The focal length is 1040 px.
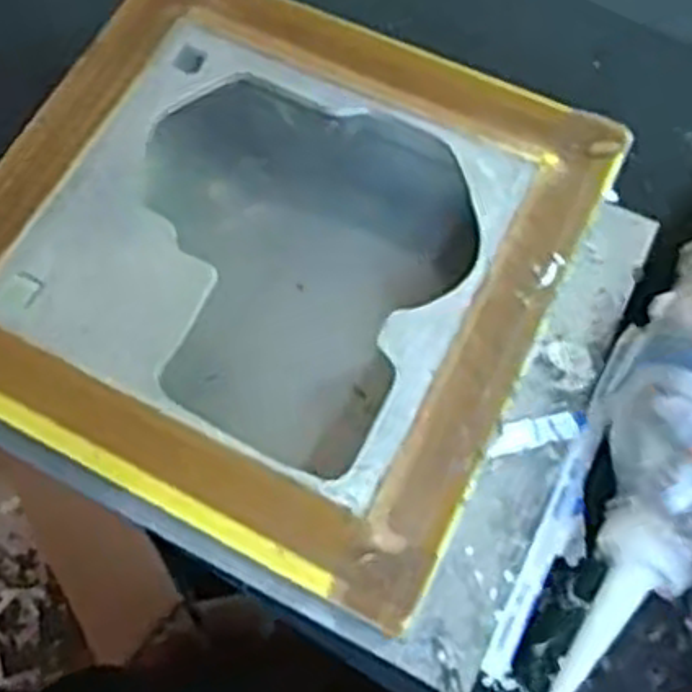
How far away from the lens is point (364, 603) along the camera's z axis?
332mm

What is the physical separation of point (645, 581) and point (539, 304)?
0.093 m

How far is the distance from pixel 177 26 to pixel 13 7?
129mm

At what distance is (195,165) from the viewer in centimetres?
45.5

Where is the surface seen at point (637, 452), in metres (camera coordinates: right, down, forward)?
(0.094, 0.033, 0.349)

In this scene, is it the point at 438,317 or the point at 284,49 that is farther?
the point at 284,49

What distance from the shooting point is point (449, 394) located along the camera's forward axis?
353mm

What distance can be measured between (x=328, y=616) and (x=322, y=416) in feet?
0.241

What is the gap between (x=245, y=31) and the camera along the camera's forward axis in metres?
0.414

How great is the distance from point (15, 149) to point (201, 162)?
0.296ft

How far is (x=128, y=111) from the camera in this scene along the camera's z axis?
1.308 feet

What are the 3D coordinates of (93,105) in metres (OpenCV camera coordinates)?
(-0.100, -0.095, 0.401)

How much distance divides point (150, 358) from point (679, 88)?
10.38 inches

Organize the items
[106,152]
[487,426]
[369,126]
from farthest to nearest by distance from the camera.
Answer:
[369,126] > [106,152] > [487,426]

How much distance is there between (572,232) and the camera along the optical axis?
0.371 metres

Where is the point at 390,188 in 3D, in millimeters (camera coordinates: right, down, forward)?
(19, -68, 441)

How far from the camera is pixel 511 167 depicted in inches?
15.17

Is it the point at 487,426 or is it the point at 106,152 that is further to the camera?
the point at 106,152

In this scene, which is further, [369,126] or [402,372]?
[369,126]

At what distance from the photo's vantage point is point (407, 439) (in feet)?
1.144

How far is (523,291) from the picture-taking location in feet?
1.196

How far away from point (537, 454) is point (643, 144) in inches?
5.77

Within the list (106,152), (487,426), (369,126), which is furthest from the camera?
(369,126)
